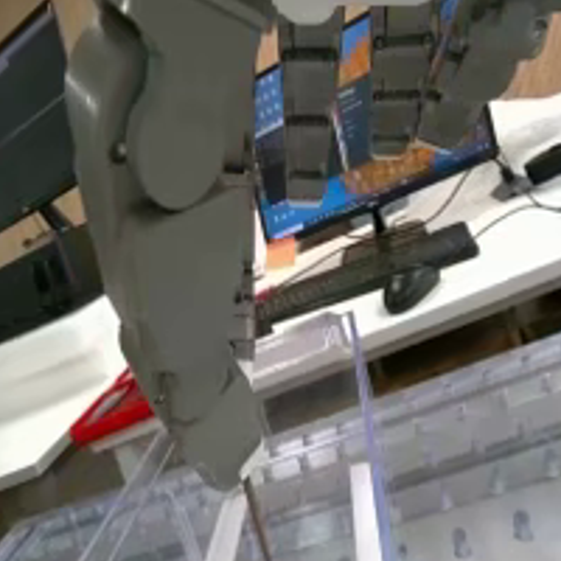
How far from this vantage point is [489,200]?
924 millimetres

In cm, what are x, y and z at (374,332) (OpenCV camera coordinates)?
(13.5, 5.6, 55.0)

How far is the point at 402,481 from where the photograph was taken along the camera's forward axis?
8.31 inches

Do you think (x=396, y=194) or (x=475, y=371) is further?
(x=396, y=194)

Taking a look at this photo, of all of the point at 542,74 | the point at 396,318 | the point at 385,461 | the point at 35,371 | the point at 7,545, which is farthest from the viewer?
the point at 542,74

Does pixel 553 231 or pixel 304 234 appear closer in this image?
pixel 553 231

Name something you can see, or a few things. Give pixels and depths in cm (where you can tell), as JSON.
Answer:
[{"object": "lit monitor", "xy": [298, 220], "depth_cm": 94.8}, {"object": "keyboard", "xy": [321, 290], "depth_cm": 77.9}, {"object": "clear container", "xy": [368, 419]}]

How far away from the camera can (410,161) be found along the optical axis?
2.815 ft

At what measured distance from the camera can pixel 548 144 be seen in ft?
2.905

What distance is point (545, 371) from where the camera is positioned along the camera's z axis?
22.1 cm

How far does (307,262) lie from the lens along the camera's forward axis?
1145mm

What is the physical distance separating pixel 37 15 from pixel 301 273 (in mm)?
805

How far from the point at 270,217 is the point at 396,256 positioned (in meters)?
0.340

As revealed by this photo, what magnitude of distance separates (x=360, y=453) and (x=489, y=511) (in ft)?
0.237

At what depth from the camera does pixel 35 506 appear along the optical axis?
2.112 feet

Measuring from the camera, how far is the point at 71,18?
2.691 meters

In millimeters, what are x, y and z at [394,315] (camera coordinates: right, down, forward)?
(169, 39, 568)

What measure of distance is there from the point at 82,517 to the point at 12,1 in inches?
135.10
